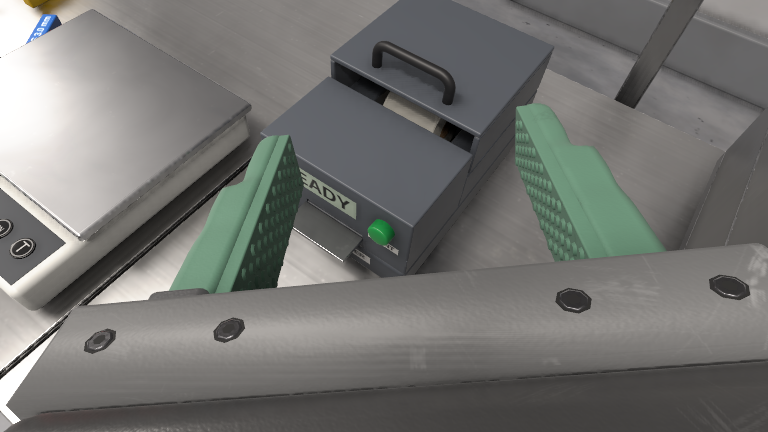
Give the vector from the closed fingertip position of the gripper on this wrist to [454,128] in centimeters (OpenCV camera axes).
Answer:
(7.3, -7.6, 39.5)

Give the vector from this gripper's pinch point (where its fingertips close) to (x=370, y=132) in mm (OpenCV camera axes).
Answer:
(-19, -55, 298)

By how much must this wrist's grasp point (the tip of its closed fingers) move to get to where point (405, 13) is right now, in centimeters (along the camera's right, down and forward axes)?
(1.6, -19.3, 36.5)

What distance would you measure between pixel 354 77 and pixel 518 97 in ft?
0.571

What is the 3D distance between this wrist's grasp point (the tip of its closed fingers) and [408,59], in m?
0.305

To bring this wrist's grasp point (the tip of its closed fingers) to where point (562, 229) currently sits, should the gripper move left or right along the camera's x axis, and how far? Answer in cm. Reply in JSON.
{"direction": "right", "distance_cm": 3.3}

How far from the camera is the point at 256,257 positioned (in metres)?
0.118

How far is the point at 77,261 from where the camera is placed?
47.4 cm

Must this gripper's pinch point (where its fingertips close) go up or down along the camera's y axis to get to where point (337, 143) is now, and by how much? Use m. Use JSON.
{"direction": "up", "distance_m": 0.043}

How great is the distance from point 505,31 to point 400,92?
5.83 inches

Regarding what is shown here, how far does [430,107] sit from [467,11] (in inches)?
6.12

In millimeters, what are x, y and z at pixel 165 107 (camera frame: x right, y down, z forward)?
(-241, -120, 549)

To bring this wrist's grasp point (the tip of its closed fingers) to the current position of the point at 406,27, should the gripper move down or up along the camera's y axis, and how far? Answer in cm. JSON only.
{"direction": "up", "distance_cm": 17.3}

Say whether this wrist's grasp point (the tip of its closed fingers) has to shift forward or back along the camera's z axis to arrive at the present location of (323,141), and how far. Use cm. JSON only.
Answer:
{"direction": "forward", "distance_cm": 28.9}

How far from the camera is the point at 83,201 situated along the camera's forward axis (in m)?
0.475

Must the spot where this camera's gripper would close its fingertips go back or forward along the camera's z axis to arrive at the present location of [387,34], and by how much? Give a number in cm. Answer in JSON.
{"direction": "forward", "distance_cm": 34.4}

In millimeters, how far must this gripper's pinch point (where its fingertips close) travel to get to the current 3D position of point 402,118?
319

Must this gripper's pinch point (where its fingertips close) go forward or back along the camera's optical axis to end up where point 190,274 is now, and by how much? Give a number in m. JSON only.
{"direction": "back", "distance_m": 0.055}

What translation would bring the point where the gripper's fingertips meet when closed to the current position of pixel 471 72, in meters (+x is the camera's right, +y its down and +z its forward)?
(0.078, -0.116, 0.318)

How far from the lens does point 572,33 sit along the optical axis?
7.391 ft
